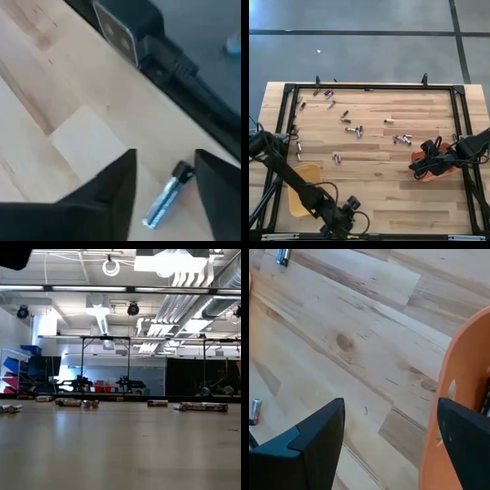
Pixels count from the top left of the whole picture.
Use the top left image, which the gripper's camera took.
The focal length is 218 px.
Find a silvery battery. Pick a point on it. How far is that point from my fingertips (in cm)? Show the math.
Where the fingertips would meet: pixel (169, 160), depth ≈ 11.0 cm
Silvery battery: pixel (165, 197), depth ≈ 15.4 cm
Forward = object depth - fingertip depth = 15.4 - 11.0 = 4.4 cm
Right of the fingertips ≈ 0.1 cm
Down from the fingertips ≈ 3.4 cm
Total distance = √(forward² + right² + down²) = √(4.4² + 0.1² + 3.4²) = 5.6 cm
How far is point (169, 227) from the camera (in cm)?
15.3
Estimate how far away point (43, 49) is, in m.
0.20
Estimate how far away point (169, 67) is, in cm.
15.4
